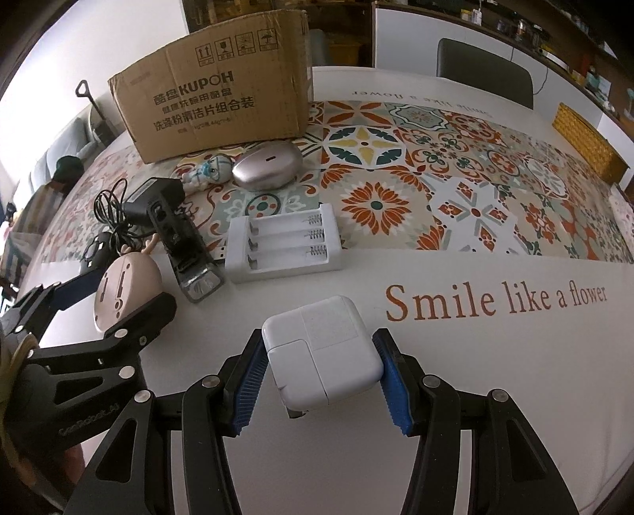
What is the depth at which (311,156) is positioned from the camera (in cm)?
22.5

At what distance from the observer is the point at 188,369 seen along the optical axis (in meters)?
0.13

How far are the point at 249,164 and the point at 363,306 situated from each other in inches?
5.65

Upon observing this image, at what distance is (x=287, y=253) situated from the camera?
15.6 cm

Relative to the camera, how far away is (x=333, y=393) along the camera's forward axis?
86mm

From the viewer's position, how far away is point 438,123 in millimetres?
268

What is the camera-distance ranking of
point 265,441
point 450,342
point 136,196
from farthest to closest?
1. point 136,196
2. point 450,342
3. point 265,441

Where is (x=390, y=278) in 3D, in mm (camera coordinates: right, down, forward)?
(44, 4, 151)

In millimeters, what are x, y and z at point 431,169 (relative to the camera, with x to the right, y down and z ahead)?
(109, -102, 208)

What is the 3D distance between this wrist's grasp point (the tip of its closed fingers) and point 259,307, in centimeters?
4.5

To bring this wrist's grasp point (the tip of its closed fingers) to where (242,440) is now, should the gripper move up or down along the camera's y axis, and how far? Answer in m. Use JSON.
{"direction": "down", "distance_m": 0.055}

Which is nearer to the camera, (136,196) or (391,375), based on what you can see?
(391,375)

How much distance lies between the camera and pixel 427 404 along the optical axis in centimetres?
6.7

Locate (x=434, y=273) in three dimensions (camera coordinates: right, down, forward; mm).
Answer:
(76, 0, 151)

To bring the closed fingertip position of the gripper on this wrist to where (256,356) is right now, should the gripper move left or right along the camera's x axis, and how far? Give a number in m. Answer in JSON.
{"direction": "left", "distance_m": 0.028}

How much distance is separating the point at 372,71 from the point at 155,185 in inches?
22.12

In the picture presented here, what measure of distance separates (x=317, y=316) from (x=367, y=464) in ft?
0.28

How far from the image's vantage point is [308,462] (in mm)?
99

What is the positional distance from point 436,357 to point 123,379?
155 mm

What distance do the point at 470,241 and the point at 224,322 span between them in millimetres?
185

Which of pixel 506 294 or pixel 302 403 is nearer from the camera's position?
pixel 302 403

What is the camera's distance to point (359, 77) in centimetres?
39.5

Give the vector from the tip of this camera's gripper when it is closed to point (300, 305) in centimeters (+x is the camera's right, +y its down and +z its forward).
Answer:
(-1.3, -1.7, 1.6)

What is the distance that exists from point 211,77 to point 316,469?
0.33 metres

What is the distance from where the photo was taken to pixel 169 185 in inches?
7.20

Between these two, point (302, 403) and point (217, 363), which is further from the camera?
point (217, 363)

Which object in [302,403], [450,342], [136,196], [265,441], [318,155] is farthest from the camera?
[318,155]
